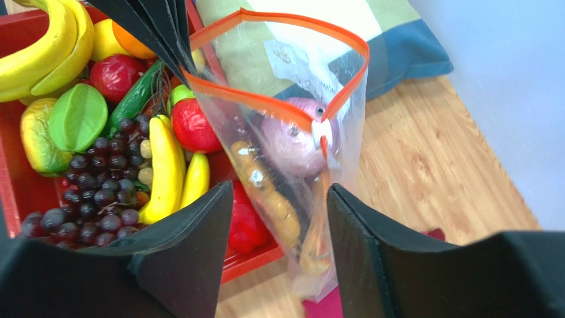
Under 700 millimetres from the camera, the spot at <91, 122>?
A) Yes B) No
A

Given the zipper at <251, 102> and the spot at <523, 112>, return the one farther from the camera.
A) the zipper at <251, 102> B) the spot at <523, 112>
B

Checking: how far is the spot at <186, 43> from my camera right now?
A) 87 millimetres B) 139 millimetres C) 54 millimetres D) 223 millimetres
D

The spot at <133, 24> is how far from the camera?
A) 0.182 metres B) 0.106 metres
A

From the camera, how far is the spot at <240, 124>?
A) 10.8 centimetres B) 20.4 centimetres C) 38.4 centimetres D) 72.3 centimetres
B

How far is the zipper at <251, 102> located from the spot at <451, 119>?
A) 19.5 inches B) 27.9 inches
A

